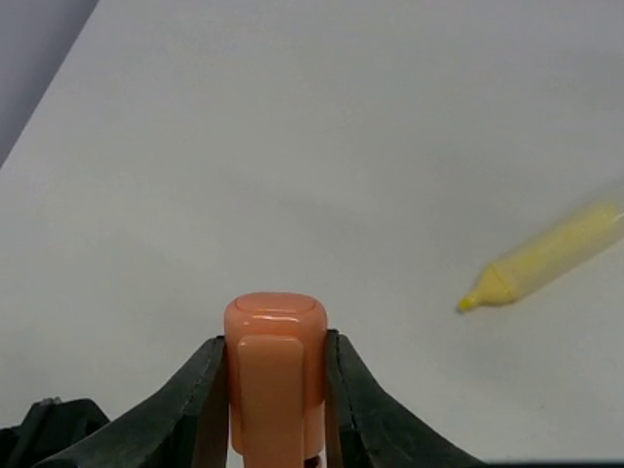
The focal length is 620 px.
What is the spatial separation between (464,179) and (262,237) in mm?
133

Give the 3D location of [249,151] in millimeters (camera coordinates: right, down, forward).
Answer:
(-44, -57, 436)

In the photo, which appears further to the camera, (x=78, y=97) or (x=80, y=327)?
(x=78, y=97)

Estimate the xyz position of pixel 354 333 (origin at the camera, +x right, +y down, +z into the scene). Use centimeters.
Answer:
(2.4, 5.6, 34.6)

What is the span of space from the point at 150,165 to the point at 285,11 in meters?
0.156

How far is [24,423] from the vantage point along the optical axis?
7.33 inches

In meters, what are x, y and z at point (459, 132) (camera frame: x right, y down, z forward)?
(0.086, -0.059, 0.365)

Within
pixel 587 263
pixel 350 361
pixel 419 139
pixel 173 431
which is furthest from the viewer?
pixel 419 139

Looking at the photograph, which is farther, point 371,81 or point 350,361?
point 371,81

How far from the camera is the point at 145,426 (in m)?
0.089

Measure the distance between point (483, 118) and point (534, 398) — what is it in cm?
16.2

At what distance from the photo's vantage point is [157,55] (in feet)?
1.733

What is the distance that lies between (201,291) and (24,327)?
17.2 cm

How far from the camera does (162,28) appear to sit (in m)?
0.539

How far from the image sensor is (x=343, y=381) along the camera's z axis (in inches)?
4.38

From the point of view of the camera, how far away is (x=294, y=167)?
412mm

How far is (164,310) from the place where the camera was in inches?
16.40

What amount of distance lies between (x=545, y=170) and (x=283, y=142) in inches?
6.83

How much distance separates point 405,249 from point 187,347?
0.155m

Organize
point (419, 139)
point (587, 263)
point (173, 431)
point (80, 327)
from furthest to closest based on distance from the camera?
point (80, 327) → point (419, 139) → point (587, 263) → point (173, 431)

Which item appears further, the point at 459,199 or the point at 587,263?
the point at 459,199

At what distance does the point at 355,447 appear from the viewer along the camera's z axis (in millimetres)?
82

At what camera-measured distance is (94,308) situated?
17.65 inches
